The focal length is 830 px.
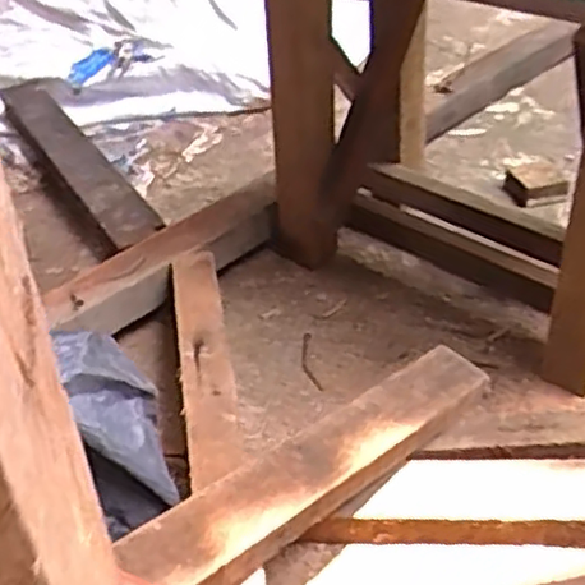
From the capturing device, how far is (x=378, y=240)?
32.11 inches

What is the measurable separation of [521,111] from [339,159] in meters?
0.435

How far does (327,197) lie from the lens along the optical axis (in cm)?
81.0

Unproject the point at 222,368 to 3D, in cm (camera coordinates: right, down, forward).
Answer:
(-5.1, 5.7, 61.7)

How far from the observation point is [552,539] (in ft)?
1.747

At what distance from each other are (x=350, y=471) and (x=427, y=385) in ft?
0.353

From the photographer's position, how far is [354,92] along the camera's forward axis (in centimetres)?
85.0

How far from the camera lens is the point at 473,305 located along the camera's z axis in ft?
2.516

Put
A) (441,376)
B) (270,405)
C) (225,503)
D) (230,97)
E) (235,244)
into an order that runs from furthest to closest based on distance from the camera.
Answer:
1. (230,97)
2. (235,244)
3. (270,405)
4. (441,376)
5. (225,503)

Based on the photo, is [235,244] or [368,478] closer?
[368,478]

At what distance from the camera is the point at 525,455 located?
0.572 metres

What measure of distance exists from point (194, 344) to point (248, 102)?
550 mm

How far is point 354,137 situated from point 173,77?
367mm

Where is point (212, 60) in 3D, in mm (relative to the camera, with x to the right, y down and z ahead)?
(-110, -322, 1174)

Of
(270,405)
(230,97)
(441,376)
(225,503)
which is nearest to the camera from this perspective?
(225,503)

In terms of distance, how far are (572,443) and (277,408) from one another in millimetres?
230

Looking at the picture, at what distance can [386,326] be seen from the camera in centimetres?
74.8

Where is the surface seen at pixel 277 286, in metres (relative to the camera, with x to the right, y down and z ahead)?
(-0.013, -0.005, 0.796)

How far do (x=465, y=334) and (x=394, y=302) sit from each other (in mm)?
80

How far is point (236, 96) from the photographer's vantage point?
1114 millimetres

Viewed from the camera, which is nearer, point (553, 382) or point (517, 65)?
point (553, 382)

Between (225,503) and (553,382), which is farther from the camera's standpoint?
(553,382)

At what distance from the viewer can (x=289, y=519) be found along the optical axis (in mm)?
469
